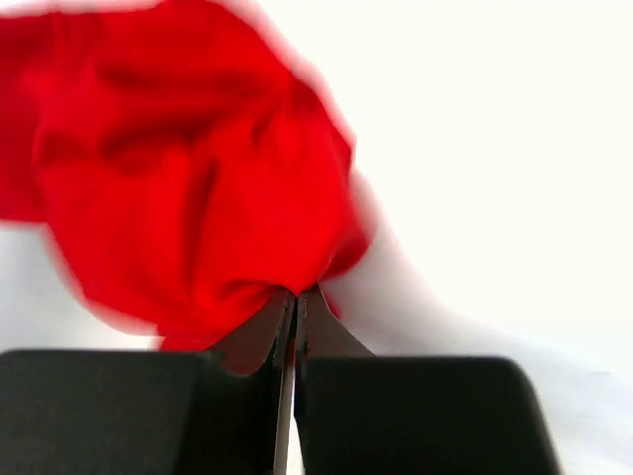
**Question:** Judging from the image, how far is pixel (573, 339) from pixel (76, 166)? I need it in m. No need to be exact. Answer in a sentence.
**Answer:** I get 0.33 m.

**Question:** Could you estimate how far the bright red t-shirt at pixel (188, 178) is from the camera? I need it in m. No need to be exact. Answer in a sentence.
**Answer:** It's roughly 0.24 m from the lens.

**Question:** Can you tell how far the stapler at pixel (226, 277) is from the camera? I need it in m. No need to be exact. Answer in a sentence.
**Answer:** I don't see any stapler in this image.

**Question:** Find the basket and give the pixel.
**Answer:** I can't see the basket here.

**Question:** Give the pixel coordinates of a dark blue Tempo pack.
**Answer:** I don't see a dark blue Tempo pack.

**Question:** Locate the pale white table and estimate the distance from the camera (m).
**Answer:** (495, 148), 0.25 m

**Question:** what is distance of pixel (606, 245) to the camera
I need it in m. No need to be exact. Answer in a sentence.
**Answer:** Its depth is about 0.23 m.

